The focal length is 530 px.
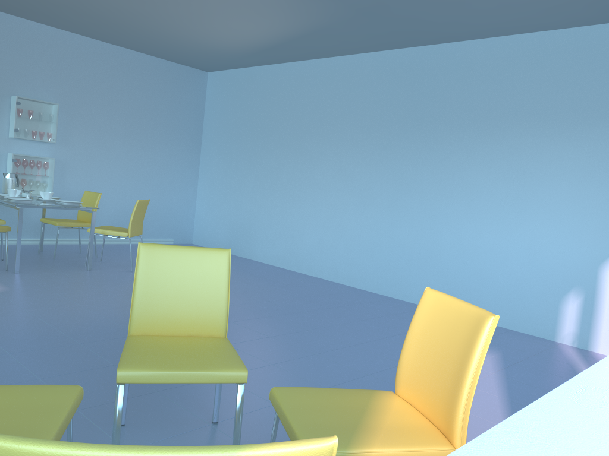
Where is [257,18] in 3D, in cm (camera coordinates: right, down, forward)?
(-44, -196, 492)

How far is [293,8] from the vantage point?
4.54 meters

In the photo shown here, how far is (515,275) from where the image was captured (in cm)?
430

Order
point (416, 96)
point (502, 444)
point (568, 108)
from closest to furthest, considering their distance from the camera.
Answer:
point (502, 444) < point (568, 108) < point (416, 96)

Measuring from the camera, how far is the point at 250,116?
270 inches

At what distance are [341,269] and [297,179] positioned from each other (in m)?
1.24

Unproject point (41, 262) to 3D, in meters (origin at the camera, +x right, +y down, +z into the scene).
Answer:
(-2.52, 0.33, 5.06)

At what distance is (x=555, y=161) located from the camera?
4217 mm

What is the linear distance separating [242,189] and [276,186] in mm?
690

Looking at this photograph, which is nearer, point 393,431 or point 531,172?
point 393,431

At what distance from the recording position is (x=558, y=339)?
159 inches

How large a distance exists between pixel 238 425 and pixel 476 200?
352cm

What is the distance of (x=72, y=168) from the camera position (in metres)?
6.36

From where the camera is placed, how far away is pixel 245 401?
233 cm

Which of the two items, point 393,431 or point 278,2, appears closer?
point 393,431

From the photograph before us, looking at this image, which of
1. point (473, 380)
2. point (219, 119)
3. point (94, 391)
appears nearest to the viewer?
point (473, 380)

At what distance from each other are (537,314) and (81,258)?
173 inches

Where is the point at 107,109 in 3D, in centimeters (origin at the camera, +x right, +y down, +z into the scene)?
(-245, -148, 659)

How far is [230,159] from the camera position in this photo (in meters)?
7.15

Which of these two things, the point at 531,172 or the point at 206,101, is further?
the point at 206,101

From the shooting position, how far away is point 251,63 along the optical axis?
6743 millimetres

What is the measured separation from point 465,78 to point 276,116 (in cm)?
245

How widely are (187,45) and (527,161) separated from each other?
402 centimetres
